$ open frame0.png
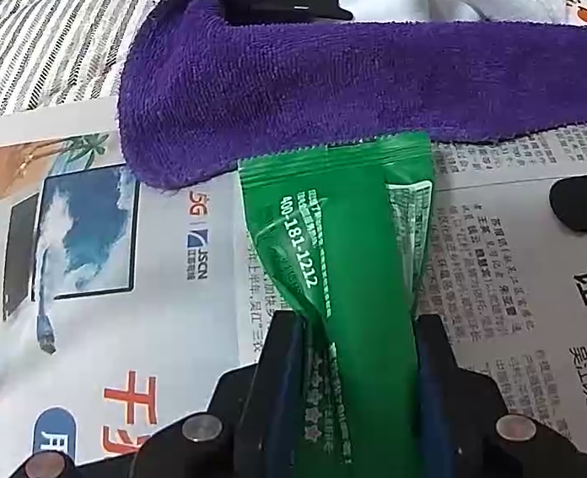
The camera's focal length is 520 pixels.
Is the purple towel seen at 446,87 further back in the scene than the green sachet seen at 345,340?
yes
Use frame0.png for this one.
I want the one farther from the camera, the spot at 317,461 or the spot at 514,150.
the spot at 514,150
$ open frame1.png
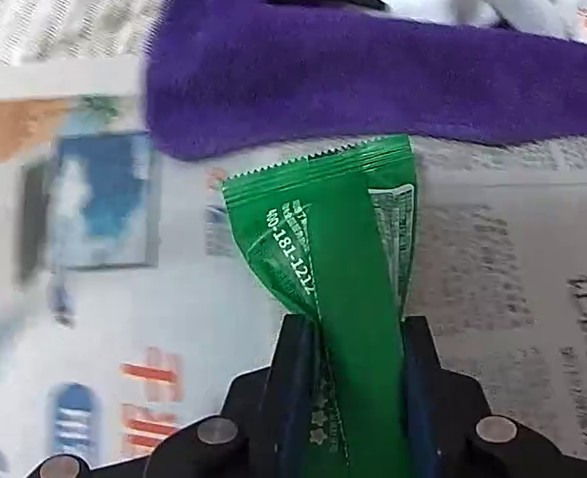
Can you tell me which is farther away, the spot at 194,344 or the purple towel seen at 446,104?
the purple towel seen at 446,104
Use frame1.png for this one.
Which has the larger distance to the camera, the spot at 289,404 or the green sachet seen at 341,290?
the green sachet seen at 341,290
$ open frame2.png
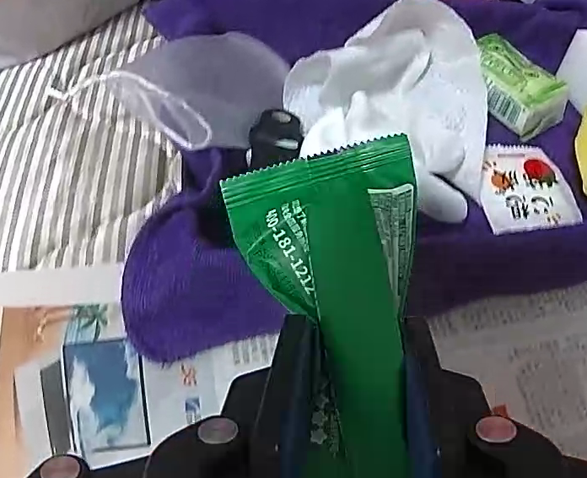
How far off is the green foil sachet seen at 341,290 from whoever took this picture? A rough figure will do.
12 centimeters
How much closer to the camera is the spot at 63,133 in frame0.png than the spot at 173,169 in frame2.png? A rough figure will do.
9 centimeters
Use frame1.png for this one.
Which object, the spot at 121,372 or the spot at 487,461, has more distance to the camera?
the spot at 121,372
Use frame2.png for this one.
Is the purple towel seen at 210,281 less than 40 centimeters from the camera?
yes
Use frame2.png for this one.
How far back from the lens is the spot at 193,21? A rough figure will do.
29 centimeters
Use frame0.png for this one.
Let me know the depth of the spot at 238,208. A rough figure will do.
15 centimeters
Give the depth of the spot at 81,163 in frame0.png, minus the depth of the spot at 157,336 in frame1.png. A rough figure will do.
4 centimeters
